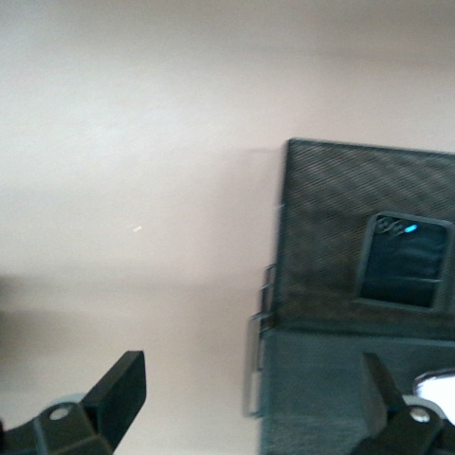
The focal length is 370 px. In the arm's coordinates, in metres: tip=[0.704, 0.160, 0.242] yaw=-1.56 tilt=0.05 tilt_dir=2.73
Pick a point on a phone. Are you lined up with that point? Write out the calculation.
Phone: pixel (407, 248)
Spot straight below the gripper: (272, 247)
Gap right in the image ~ 0.121 m
Gap up in the image ~ 0.015 m
Image right, in the arm's axes = (cos(yaw), sin(yaw)) = (cos(-1.56), sin(-1.56)) = (0.011, -1.000)
Image up, in the arm's axes = (-sin(yaw), cos(yaw)) = (1.000, 0.011)
Move = gap right * image right + gap up * image up = 0.121 * (0.011, -1.000) + 0.015 * (1.000, 0.011) = (0.016, -0.121) m
Goal = tip + move = (0.704, 0.160) + (0.016, -0.121) = (0.720, 0.039) m
Length of the move = sqrt(0.016**2 + (-0.121)**2) = 0.122 m
Lined up (within 0.02 m)? 0.122 >= 0.02, so no
